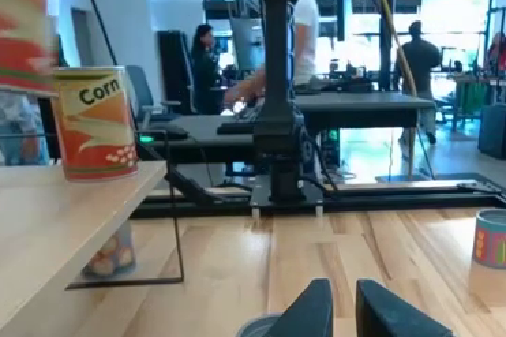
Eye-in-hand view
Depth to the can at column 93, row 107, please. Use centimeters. Estimated at 38.3 centimeters.
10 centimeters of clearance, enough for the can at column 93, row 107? Yes.
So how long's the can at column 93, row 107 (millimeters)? Around 96 millimeters, longest side.
